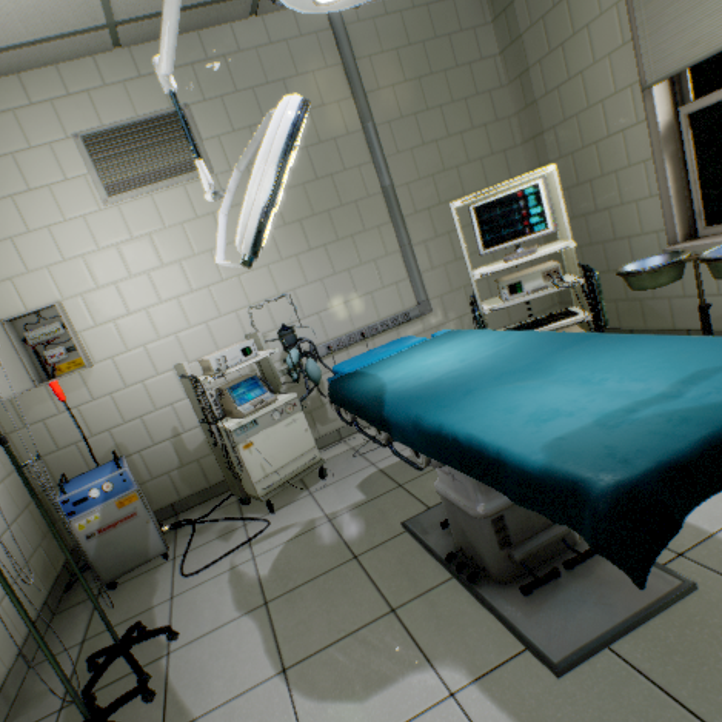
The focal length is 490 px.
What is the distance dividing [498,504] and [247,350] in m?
2.06

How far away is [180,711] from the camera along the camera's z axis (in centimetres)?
183

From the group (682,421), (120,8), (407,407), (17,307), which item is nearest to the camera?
(682,421)

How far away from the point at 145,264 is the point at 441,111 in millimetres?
2766

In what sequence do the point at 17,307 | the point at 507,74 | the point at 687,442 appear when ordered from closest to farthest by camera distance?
the point at 687,442 < the point at 17,307 < the point at 507,74

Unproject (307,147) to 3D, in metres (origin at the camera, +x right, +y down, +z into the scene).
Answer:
(-0.44, -1.68, 4.05)

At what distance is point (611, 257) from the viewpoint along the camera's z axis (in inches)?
165

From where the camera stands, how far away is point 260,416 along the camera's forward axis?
3326 millimetres

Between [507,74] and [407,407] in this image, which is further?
[507,74]

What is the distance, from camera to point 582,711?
137cm

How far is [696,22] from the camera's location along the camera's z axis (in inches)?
120

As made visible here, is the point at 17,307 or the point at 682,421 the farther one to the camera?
the point at 17,307

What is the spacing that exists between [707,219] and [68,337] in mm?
4560

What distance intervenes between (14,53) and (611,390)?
12.9ft

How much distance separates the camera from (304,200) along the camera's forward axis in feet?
13.4

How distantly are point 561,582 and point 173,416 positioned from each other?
3.05 m

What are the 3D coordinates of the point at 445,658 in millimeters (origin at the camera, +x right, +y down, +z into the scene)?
(301, 1067, 1694)

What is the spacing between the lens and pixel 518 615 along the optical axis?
1738 mm

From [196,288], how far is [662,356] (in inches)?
130

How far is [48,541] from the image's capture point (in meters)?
3.34

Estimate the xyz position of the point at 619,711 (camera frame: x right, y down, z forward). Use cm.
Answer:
(73, 99, 134)

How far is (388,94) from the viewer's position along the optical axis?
424cm

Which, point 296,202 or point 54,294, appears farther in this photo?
point 296,202
